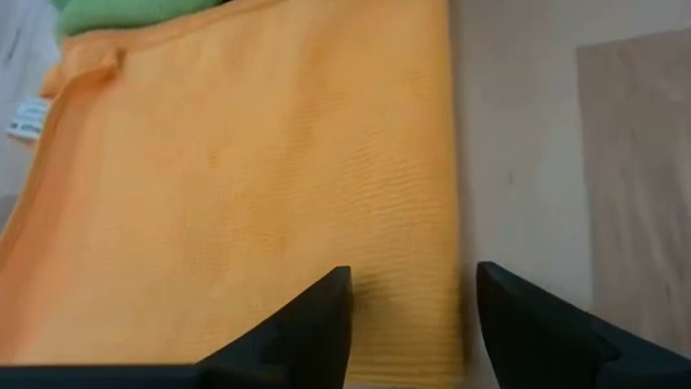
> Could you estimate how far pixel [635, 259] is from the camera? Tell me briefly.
Pixel [635, 259] sits about 9.5 centimetres away.
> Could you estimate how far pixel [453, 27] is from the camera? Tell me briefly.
Pixel [453, 27] sits about 14.0 centimetres away.
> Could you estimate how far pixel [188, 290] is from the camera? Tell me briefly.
Pixel [188, 290] sits about 13.5 centimetres away.
